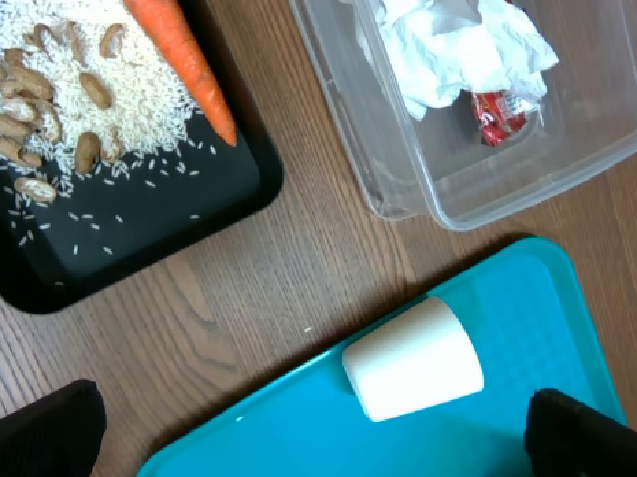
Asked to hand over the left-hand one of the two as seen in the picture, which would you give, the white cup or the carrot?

the carrot

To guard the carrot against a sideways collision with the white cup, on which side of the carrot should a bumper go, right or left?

right

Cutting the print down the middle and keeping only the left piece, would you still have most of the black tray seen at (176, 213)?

yes

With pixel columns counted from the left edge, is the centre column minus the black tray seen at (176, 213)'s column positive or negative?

positive

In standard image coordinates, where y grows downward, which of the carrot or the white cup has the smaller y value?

the carrot

